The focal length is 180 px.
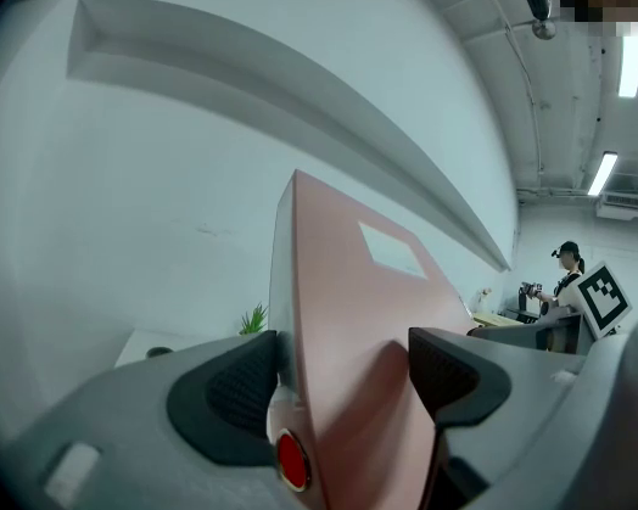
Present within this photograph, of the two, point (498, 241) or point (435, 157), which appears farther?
point (498, 241)

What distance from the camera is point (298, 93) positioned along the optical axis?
0.434 metres

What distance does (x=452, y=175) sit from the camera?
0.665m

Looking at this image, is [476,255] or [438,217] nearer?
[438,217]

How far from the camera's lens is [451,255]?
108.6 centimetres

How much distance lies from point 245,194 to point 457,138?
3.331 ft

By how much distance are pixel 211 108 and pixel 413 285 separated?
23.12 inches

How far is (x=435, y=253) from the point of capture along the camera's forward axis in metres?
0.961

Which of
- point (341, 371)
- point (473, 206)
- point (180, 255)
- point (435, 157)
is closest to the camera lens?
point (341, 371)

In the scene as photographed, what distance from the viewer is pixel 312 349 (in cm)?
7.1

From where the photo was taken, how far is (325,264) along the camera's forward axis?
0.103 metres

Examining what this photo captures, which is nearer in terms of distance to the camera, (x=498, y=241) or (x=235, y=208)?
(x=235, y=208)

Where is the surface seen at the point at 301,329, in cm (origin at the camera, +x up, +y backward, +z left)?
(-3.1, -7.5, 0.8)

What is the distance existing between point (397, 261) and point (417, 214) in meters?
0.832

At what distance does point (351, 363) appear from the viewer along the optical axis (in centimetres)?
7.4

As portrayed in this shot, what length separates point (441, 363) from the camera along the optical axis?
0.057 metres

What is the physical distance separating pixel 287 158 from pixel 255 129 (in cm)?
12.3

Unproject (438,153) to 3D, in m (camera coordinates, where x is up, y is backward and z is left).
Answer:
(0.415, -0.589, -0.481)

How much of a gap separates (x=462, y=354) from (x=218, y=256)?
50.7 cm

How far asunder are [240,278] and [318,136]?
1.583 feet

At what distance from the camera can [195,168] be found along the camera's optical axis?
0.390m

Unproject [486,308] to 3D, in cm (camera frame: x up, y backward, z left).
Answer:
(-67.5, -160.4, -193.5)

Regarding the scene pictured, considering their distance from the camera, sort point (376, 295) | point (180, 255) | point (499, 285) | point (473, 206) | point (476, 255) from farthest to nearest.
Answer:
point (499, 285) > point (476, 255) > point (473, 206) > point (180, 255) > point (376, 295)
